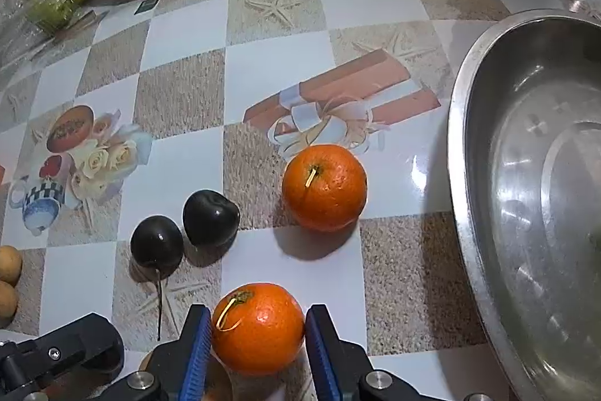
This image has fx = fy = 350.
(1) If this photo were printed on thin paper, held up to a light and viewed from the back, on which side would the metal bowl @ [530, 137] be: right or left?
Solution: Left
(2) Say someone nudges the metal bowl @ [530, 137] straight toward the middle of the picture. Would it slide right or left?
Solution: Left
